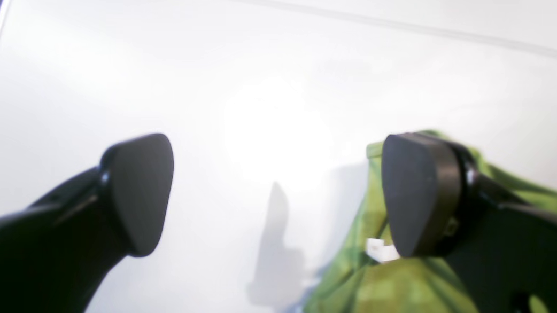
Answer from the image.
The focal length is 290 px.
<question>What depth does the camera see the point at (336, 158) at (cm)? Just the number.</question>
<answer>21.0</answer>
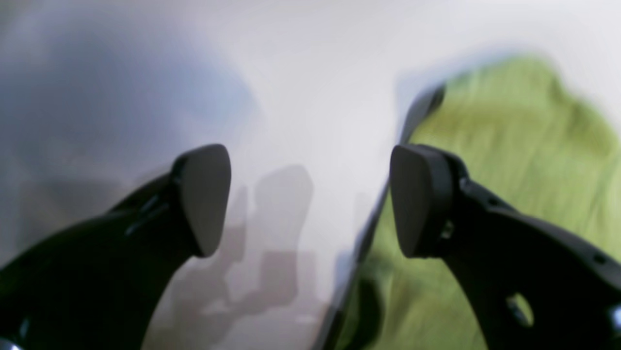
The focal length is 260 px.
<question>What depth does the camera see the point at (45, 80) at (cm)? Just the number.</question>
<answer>17.0</answer>
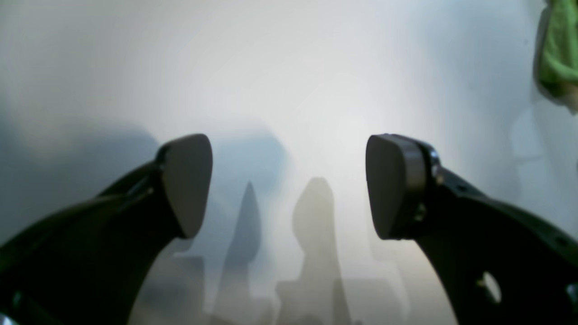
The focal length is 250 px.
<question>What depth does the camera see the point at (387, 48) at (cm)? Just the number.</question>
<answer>18.0</answer>
